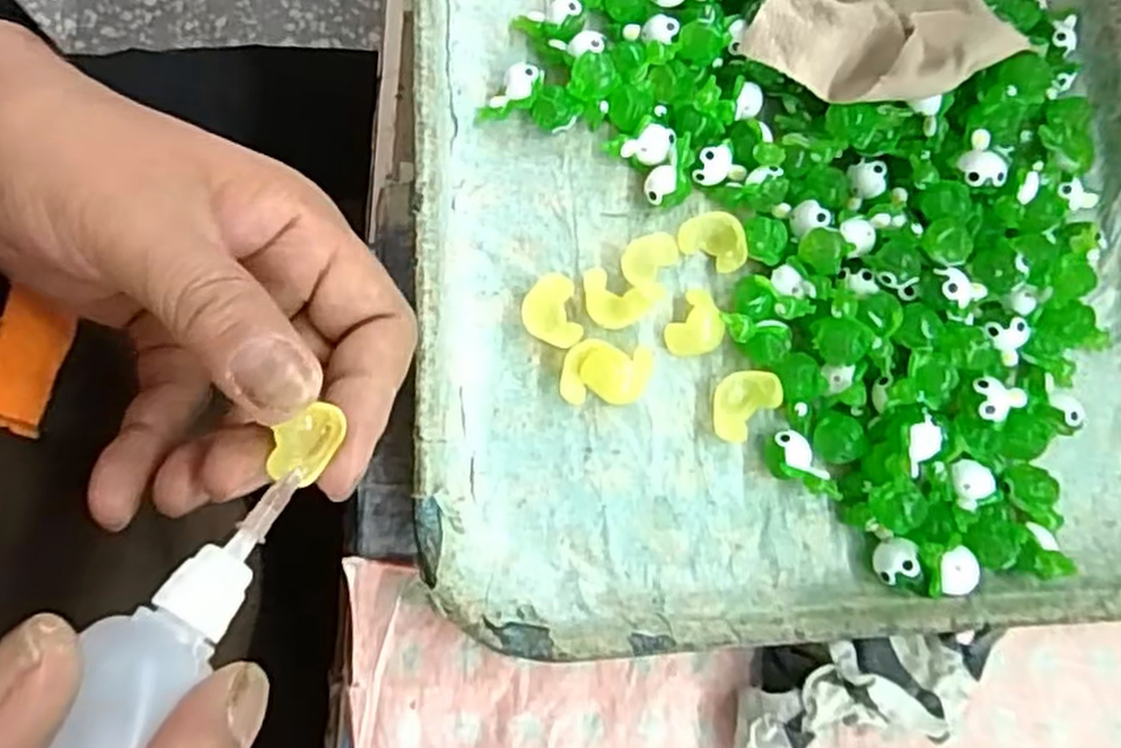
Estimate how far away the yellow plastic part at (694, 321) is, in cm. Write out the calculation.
Endpoints: (694, 290), (694, 357)
Actual size ≈ 2.3 cm
Size in the image = 357 - 290 = 67 px
Focal length ≈ 830 px
Depth = focal length * actual size / size in the image = 830 * 2.3 / 67 = 28.5 cm
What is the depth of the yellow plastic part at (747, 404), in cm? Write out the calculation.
Endpoints: (742, 370), (741, 443)
Actual size ≈ 2.4 cm
Size in the image = sqrt((742 - 741)^2 + (443 - 370)^2) = 73 px
Depth = focal length * actual size / size in the image = 830 * 2.4 / 73 = 27.3 cm
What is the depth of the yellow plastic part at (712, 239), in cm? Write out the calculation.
Endpoints: (676, 242), (747, 242)
Actual size ≈ 2.4 cm
Size in the image = 747 - 676 = 71 px
Depth = focal length * actual size / size in the image = 830 * 2.4 / 71 = 28.1 cm
